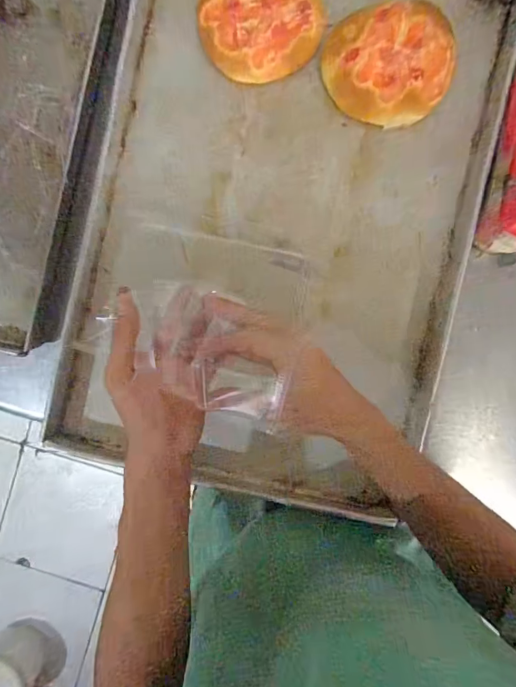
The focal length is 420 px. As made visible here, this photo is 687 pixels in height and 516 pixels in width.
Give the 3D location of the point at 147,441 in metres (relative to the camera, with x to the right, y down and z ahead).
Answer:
(-0.089, 0.079, 0.335)

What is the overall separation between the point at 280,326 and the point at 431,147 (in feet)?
0.85

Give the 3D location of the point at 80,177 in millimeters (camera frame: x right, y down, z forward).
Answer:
(-203, -190, 480)

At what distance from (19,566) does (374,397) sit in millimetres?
1631

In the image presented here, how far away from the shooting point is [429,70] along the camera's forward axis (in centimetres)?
44.4

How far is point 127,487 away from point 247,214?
0.32 metres

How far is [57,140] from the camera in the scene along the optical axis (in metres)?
0.47

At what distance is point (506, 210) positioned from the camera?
1.388ft

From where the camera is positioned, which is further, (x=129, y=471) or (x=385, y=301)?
(x=385, y=301)

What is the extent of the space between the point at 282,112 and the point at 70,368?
1.228 ft

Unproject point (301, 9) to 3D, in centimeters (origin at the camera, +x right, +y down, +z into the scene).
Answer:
(4.6, -35.2, 45.2)

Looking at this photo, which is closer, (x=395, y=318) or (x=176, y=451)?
(x=176, y=451)

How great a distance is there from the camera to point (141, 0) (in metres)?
0.45

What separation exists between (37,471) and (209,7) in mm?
1463

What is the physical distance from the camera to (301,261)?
48.5cm

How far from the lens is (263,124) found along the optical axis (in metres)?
0.48

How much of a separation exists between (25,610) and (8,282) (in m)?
1.58

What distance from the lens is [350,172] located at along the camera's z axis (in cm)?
48.3

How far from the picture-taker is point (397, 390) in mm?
483

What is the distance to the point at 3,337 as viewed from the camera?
469 mm

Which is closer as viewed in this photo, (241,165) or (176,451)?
(176,451)
